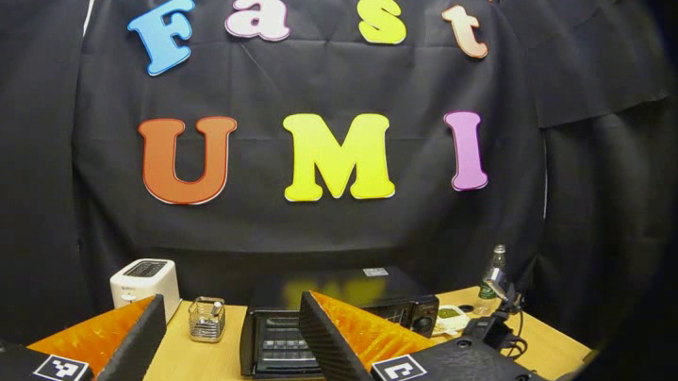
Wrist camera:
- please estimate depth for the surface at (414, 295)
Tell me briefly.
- The depth at the surface at (414, 295) is 48.5 cm.
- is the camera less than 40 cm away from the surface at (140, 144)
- no
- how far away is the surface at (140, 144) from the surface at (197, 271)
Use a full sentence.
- The segment joining the surface at (197, 271) and the surface at (140, 144) has a length of 47.9 cm.
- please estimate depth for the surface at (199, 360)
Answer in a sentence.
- The distance from the camera to the surface at (199, 360) comes out to 46.4 cm.
